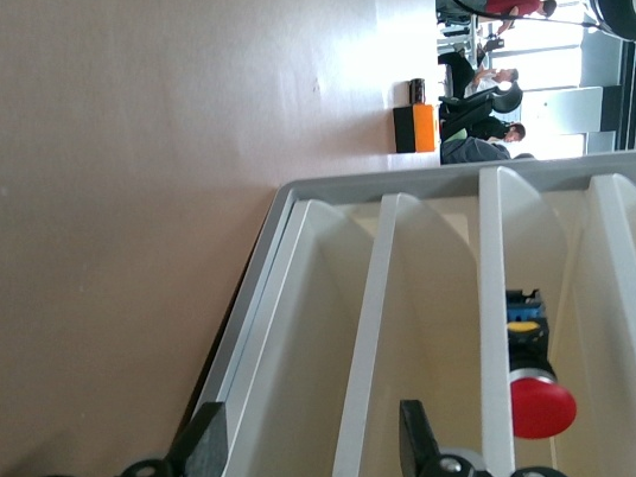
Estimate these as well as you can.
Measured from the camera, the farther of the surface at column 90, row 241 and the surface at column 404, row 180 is the surface at column 404, row 180.
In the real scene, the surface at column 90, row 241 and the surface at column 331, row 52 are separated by 35.3cm, point to point.
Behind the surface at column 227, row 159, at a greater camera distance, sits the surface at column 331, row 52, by 18.4cm.
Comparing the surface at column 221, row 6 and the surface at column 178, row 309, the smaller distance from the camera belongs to the surface at column 178, row 309.
